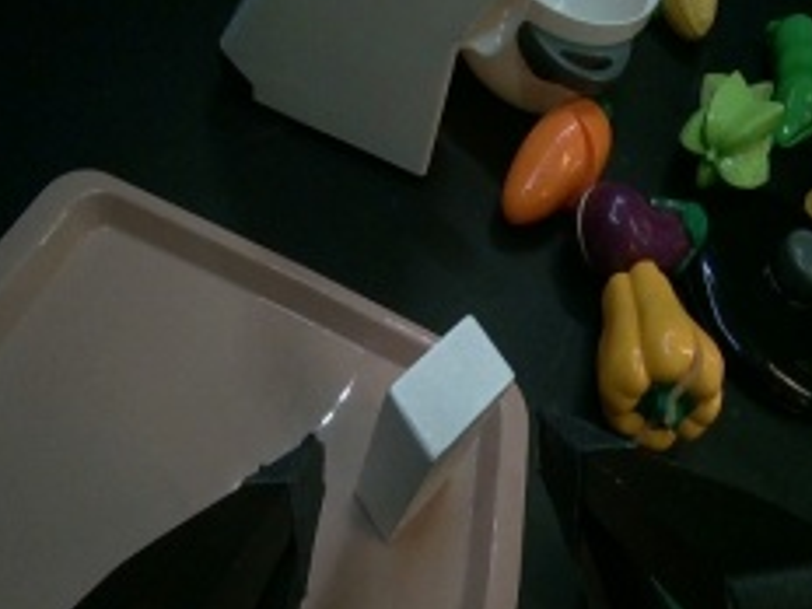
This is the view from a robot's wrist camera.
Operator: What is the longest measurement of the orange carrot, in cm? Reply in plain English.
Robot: Roughly 7.1 cm.
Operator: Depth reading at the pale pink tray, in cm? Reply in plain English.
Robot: Roughly 21.6 cm.
